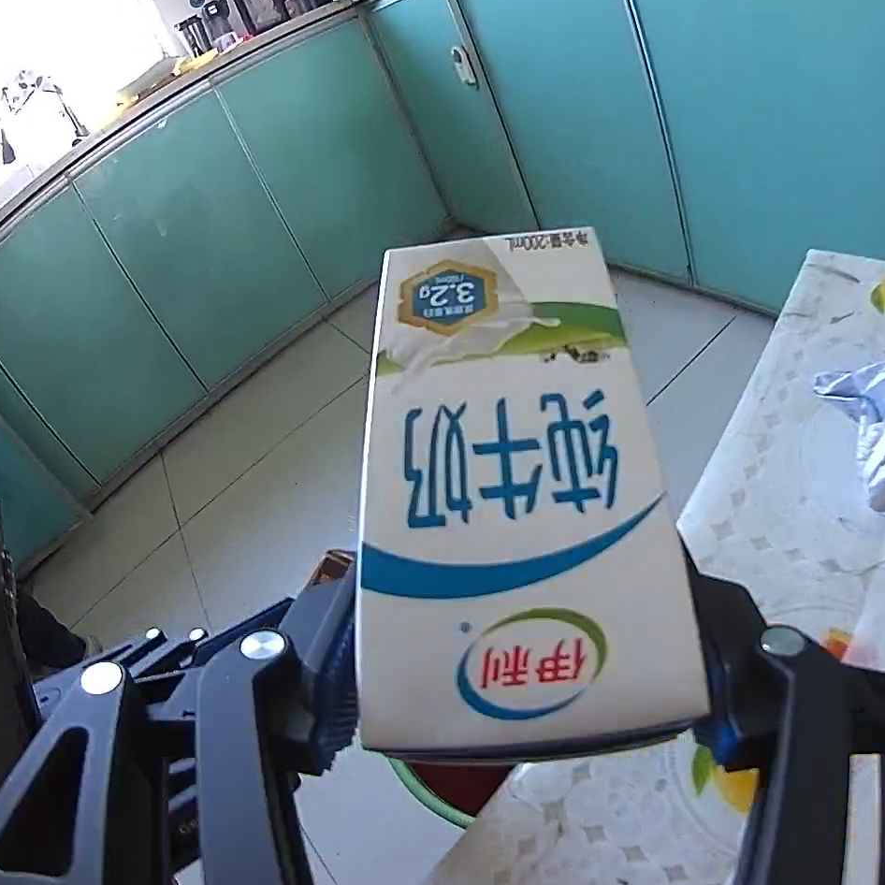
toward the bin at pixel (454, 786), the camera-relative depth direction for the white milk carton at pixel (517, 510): farther
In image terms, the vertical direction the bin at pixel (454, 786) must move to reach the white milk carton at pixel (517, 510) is up.
